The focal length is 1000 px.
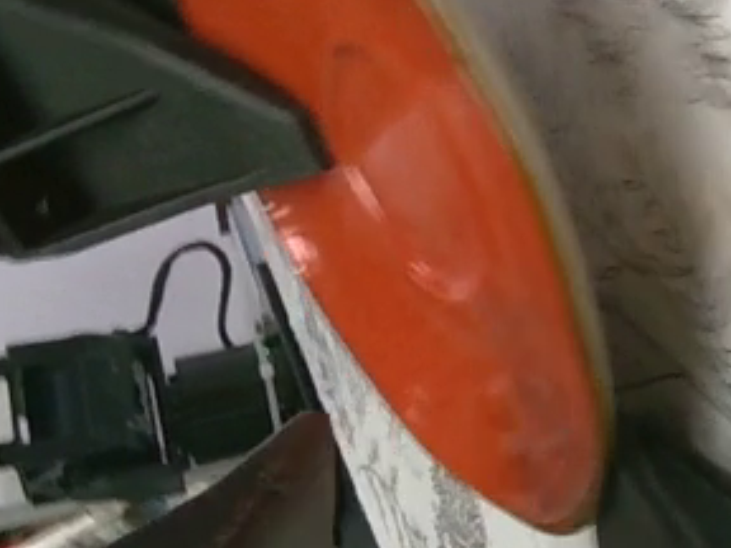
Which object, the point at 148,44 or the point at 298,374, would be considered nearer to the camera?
the point at 148,44

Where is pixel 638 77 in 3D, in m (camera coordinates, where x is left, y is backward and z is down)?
(-0.035, -0.124, -0.025)

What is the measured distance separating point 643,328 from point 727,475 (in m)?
0.024

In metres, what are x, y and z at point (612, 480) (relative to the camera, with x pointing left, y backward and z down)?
(-0.033, -0.128, 0.027)

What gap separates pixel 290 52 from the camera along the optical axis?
17.0 cm

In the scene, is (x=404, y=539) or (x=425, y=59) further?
(x=404, y=539)

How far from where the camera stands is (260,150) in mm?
188

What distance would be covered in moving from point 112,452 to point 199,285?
372 mm

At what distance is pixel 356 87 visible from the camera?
0.516ft

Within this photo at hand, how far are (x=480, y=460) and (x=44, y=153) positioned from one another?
116mm

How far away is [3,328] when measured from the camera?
2.739 feet

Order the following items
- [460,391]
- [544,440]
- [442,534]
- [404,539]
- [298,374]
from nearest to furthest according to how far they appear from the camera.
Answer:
[544,440] < [460,391] < [442,534] < [404,539] < [298,374]

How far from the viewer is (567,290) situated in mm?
110

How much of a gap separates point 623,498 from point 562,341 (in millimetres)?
22

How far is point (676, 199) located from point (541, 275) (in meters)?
0.021

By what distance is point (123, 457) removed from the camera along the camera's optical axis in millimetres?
512

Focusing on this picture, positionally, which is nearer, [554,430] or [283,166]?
[554,430]

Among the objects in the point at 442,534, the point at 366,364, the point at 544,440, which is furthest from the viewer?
the point at 442,534

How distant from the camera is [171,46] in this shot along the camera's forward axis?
18.9 cm

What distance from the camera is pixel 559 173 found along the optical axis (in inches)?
6.08

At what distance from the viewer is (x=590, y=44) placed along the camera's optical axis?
13.6 cm

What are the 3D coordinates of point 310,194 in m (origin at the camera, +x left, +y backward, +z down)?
(0.010, -0.195, -0.015)

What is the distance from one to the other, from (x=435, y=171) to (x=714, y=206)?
4.6 centimetres
